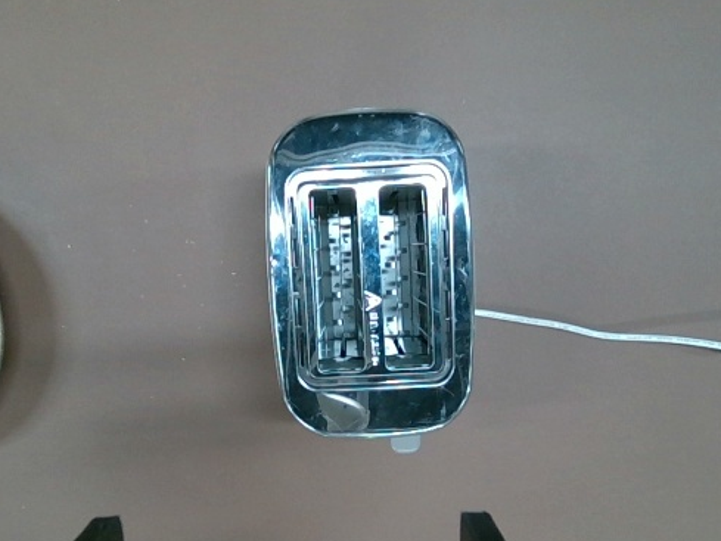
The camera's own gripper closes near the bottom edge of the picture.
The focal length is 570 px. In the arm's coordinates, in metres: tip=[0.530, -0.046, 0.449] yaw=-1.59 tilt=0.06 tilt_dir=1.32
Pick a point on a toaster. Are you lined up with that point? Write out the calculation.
Toaster: pixel (372, 294)
Spot straight below the gripper: (333, 355)
Error right in the picture: about 0.030 m
Error up in the picture: about 0.048 m
Picture right, in the arm's axes = (cos(yaw), sin(yaw)) = (cos(-1.59), sin(-1.59)) = (-0.019, -1.000)
Picture up, in the arm's axes = (-sin(yaw), cos(yaw)) = (1.000, -0.019)
Move = error right * picture right + error up * picture up = 0.030 * (-0.019, -1.000) + 0.048 * (1.000, -0.019) = (0.047, -0.031) m
New position = tip + move = (0.530, -0.046) + (0.047, -0.031) = (0.577, -0.077) m
Distance to move = sqrt(0.047^2 + (-0.031)^2) = 0.056 m
Lined up (within 0.02 m)? 0.056 >= 0.02, so no
